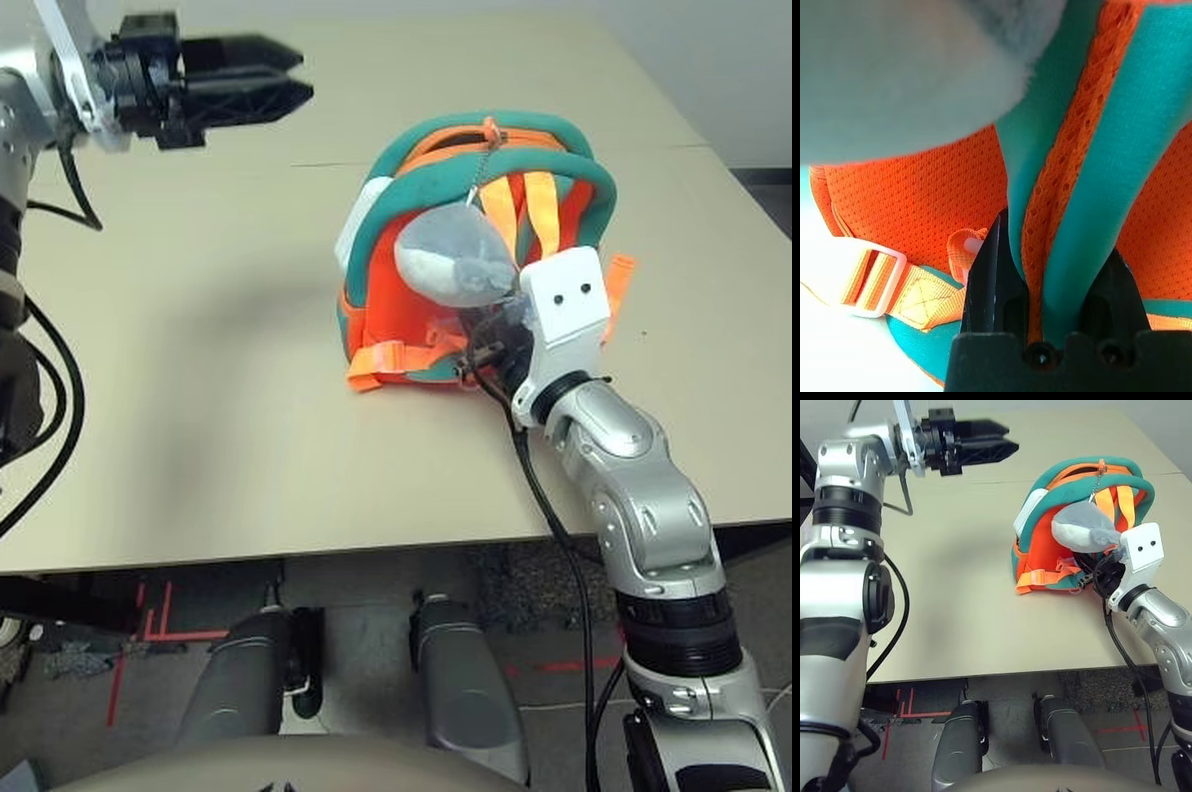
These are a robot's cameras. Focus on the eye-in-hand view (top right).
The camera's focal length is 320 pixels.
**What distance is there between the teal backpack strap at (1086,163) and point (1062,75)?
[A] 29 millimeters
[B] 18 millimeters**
[B] 18 millimeters

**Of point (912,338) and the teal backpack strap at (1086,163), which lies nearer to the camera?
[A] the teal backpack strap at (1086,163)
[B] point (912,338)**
[A] the teal backpack strap at (1086,163)

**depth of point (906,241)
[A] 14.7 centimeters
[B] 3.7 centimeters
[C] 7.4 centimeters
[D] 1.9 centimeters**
[A] 14.7 centimeters

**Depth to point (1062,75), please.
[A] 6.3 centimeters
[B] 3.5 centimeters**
[A] 6.3 centimeters

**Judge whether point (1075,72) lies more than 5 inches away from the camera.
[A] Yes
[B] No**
[B] No

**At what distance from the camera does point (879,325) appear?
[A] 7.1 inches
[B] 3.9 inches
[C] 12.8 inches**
[A] 7.1 inches

